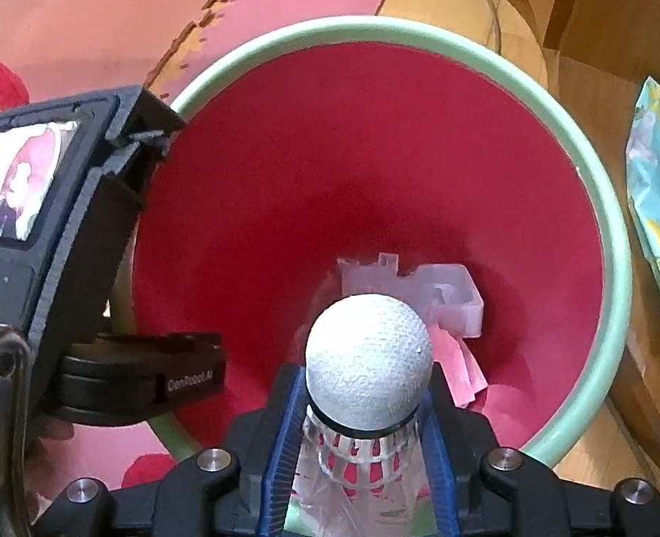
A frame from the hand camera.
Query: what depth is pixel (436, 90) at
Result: 228 mm
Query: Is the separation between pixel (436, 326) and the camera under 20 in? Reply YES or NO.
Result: YES
